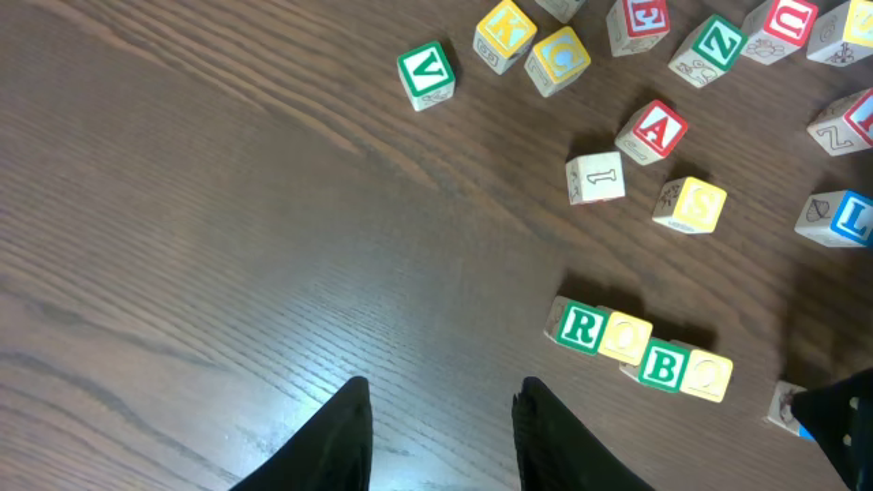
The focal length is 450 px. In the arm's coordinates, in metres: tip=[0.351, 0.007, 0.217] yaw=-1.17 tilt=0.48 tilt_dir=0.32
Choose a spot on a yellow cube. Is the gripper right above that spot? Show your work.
Yellow cube: at (692, 199)
Where the gripper would land: (425, 299)
Error right in the image ≈ 0.177 m
Error up in the image ≈ 0.071 m
Image right, in the arm's axes = (cos(yaw), sin(yaw)) = (cos(-1.17), sin(-1.17)) = (0.390, -0.921)
Image up, in the arm's axes = (-sin(yaw), cos(yaw)) = (0.921, 0.390)
Move = error right × image right + error up × image up = 0.177 × (0.390, -0.921) + 0.071 × (0.921, 0.390) = (0.134, -0.135) m
New position = tip + move = (0.351, 0.007) + (0.134, -0.135) = (0.485, -0.128) m
Distance to move = √(0.134² + (-0.135)²) = 0.190 m
Lined up (within 0.02 m)? 0.190 ≥ 0.02, so no
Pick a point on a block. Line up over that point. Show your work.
Block: at (714, 45)
Where the gripper would land: (425, 299)
Error right in the image ≈ 0.191 m
Error up in the image ≈ 0.174 m
Image right, in the arm's axes = (cos(yaw), sin(yaw)) = (cos(-1.17), sin(-1.17)) = (0.390, -0.921)
Image up, in the arm's axes = (-sin(yaw), cos(yaw)) = (0.921, 0.390)
Move = error right × image right + error up × image up = 0.191 × (0.390, -0.921) + 0.174 × (0.921, 0.390) = (0.235, -0.108) m
New position = tip + move = (0.351, 0.007) + (0.235, -0.108) = (0.586, -0.101) m
Distance to move = √(0.235² + (-0.108)²) = 0.259 m
Lined up already (within 0.02 m)? 0.259 ≥ 0.02, so no
